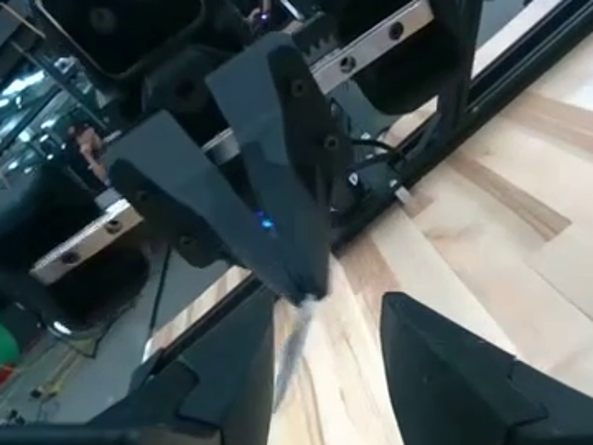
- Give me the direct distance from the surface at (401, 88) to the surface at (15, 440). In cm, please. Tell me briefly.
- The surface at (401, 88) and the surface at (15, 440) sit about 19.7 cm from each other.
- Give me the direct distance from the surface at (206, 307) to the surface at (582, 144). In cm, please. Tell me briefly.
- The surface at (206, 307) and the surface at (582, 144) sit about 51.1 cm from each other.
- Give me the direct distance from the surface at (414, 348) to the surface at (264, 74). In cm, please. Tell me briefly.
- The surface at (414, 348) and the surface at (264, 74) sit about 11.0 cm from each other.
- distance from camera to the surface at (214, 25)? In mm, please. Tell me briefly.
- The camera sees the surface at (214, 25) at a depth of 188 mm.
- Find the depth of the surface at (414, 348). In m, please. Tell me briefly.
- From the lens, the surface at (414, 348) is about 0.087 m away.
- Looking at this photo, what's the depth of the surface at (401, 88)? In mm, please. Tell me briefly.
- The distance from the camera to the surface at (401, 88) is 210 mm.
